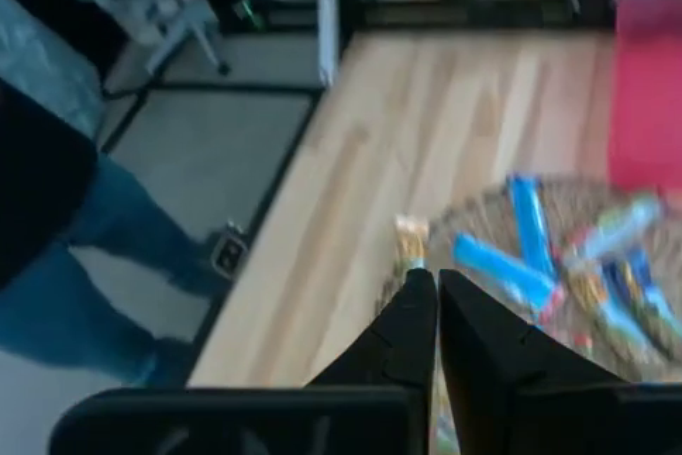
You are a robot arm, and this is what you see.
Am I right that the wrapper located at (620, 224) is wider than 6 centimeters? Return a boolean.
False
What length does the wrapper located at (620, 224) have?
11.5 centimeters.
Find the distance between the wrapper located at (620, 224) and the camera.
45.8 centimeters.
